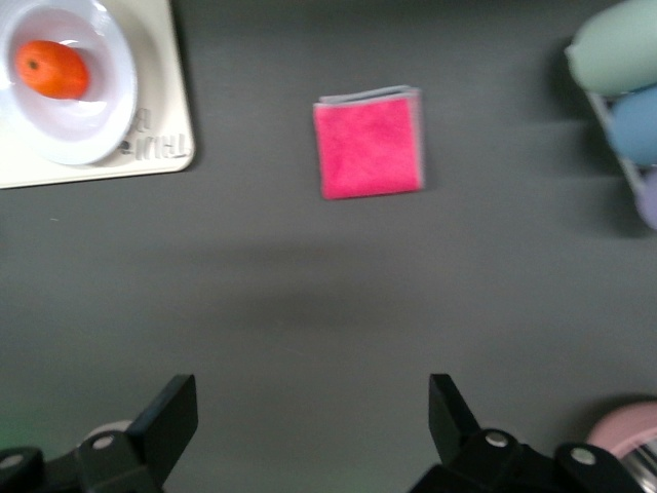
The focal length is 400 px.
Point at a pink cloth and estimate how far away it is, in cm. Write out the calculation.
Pixel: (370, 142)
Edges: (317, 147), (422, 137)
Size in the image = √((422 − 317)² + (147 − 137)²) = 105 px
True size ≈ 12.4 cm
Distance = focal length × true size ÷ size in the image = 400 × 12.4 ÷ 105 = 47.2 cm
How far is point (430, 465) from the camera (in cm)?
57.7
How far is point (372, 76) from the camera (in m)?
0.463
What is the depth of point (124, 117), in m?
0.531
